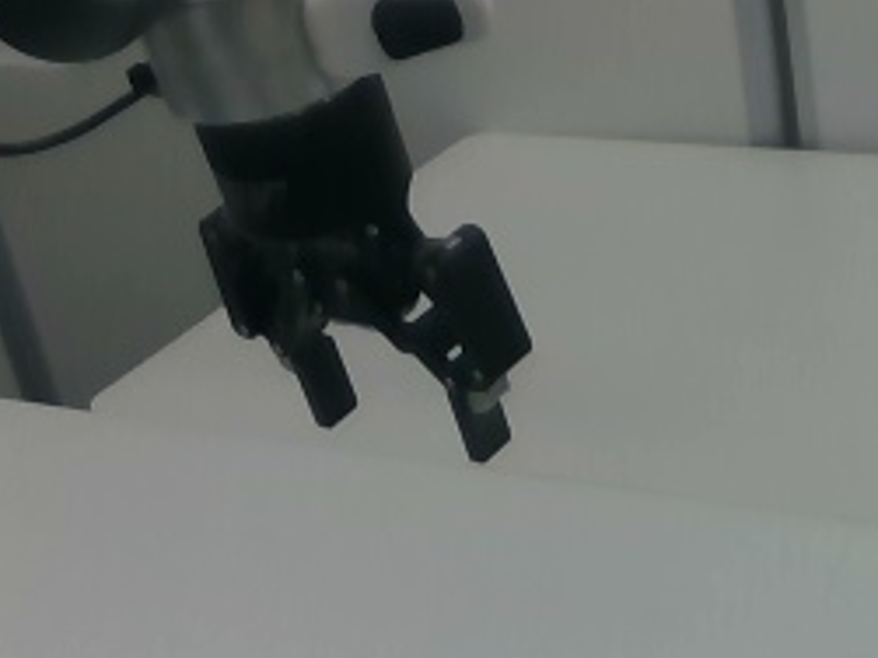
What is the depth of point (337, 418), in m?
0.946
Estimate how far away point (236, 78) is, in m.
0.778
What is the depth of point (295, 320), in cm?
89.1
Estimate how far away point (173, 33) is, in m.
0.771
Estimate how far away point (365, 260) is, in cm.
84.7
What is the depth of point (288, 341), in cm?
91.2
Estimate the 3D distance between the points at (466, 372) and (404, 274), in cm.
4.7
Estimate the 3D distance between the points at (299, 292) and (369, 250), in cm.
4.7
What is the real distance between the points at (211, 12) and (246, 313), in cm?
17.9
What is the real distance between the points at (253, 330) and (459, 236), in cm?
13.9
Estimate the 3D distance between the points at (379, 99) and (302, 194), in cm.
4.8
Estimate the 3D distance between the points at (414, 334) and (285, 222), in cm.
6.9
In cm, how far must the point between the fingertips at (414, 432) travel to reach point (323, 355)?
5.4
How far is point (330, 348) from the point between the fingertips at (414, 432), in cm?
5.5
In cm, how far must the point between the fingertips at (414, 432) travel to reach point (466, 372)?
7.2
